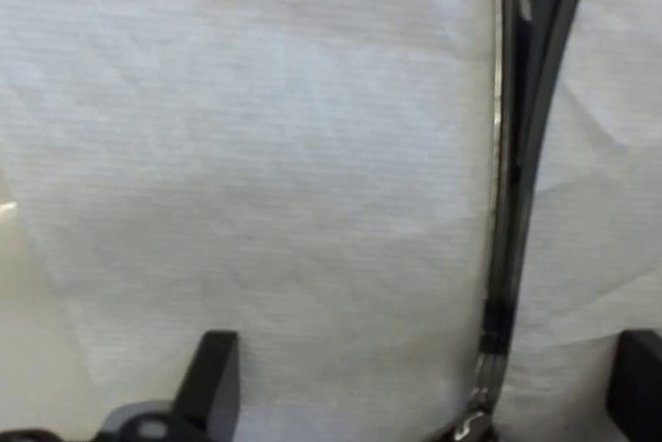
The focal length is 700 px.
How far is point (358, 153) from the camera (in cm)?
13.9
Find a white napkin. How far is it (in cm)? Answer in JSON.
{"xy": [232, 83], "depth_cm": 13.4}
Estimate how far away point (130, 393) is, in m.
0.15
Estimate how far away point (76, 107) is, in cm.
13.4
